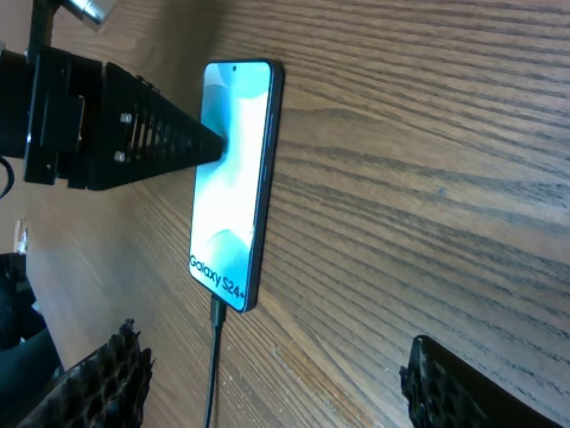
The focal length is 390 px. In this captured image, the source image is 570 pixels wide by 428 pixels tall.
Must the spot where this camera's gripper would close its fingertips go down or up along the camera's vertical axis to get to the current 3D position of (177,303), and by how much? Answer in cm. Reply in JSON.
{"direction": "down", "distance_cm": 4.3}

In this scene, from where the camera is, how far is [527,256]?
0.448ft

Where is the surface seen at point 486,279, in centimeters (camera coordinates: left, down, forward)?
(-7.7, 2.5, 14.7)

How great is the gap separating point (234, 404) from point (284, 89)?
22.1 centimetres

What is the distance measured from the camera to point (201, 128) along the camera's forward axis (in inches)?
9.11

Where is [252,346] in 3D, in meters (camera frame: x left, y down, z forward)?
(0.022, 0.088, 0.258)

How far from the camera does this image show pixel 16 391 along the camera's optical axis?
154.2 centimetres

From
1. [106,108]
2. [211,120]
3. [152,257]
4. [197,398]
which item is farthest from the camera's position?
[152,257]

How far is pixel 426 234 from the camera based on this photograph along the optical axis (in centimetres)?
16.4

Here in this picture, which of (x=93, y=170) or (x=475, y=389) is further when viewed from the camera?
(x=93, y=170)

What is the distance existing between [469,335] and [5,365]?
6.516 ft

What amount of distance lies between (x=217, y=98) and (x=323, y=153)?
93 millimetres

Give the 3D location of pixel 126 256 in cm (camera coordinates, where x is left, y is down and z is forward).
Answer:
(16.8, 4.5, 40.8)

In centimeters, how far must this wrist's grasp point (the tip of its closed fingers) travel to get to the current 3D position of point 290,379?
15.3

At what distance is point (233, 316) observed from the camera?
272mm

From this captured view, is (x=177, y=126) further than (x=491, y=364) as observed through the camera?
Yes

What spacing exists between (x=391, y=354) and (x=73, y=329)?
0.564 m

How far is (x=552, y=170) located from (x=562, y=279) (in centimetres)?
3.7

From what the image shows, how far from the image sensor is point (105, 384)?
0.070 meters

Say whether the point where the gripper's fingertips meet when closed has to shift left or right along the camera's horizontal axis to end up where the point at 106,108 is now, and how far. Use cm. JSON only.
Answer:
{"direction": "left", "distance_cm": 9.0}

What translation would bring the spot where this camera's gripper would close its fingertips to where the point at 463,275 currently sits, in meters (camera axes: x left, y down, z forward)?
(-0.072, -0.010, 0.059)

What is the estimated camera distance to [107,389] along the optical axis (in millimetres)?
71

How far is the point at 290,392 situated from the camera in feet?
0.767

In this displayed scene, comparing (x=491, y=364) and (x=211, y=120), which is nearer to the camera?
(x=491, y=364)

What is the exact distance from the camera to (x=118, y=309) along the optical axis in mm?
436

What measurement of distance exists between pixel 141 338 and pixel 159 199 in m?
0.153

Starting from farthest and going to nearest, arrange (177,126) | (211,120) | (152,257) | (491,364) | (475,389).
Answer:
(152,257) → (211,120) → (177,126) → (491,364) → (475,389)
